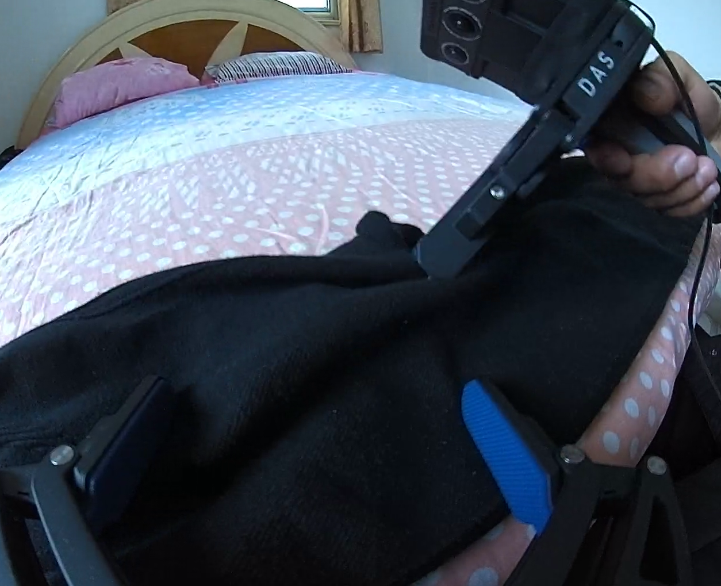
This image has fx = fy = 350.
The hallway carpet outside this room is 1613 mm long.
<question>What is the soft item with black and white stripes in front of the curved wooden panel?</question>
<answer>A pillow</answer>
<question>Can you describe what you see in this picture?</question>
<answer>A black garment or cloth lies on a bed with polka-dot bedding, while a hand holds a black gripper device marked DAS over it and another gripper's blue-padded jaws are open in the foreground.</answer>
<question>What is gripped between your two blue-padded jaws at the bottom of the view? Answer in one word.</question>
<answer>Nothing</answer>
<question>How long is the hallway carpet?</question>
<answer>1613 mm</answer>
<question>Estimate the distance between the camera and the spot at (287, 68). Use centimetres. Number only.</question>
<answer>130.7</answer>
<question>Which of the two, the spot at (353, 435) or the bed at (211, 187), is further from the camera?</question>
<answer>bed at (211, 187)</answer>
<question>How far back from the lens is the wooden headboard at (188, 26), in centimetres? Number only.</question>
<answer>118.3</answer>
